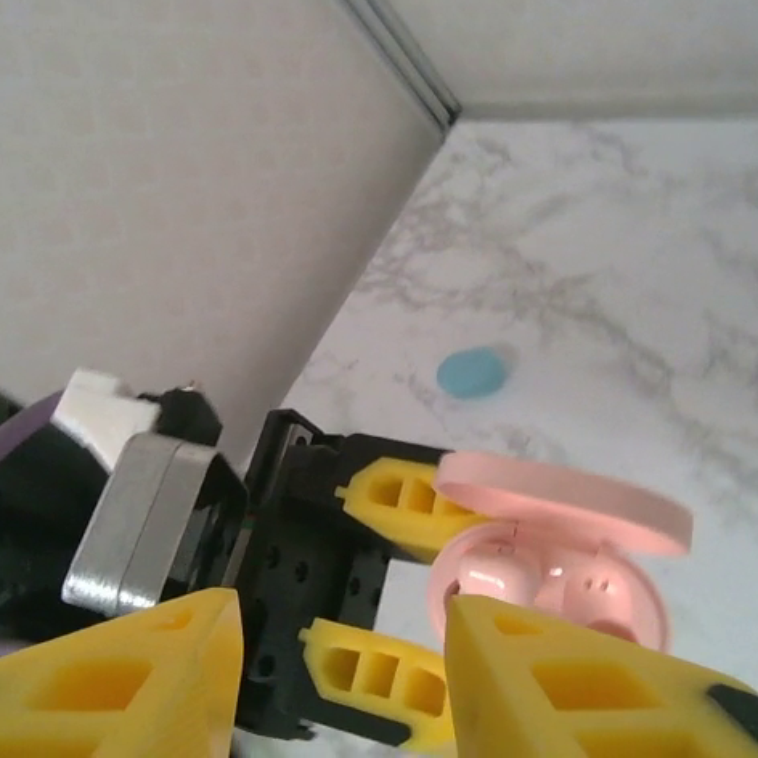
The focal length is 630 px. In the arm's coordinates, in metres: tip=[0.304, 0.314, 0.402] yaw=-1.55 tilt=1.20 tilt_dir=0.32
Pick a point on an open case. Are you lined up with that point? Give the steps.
Open case: at (550, 575)
Going straight down, the gripper lands: right of the image
Gap right in the image ≈ 0.004 m
Gap up in the image ≈ 0.027 m
Image right, in the arm's axes = (cos(yaw), sin(yaw)) = (cos(-1.55), sin(-1.55)) = (0.021, -1.000)
Image up, in the arm's axes = (-sin(yaw), cos(yaw)) = (1.000, 0.021)
Move = gap right * image right + gap up * image up = 0.004 * (0.021, -1.000) + 0.027 * (1.000, 0.021) = (0.027, -0.003) m
New position = tip + move = (0.304, 0.314) + (0.027, -0.003) = (0.331, 0.311) m
Distance to move = sqrt(0.027^2 + (-0.003)^2) = 0.027 m
Lined up (within 0.02 m)? 0.027 >= 0.02, so no
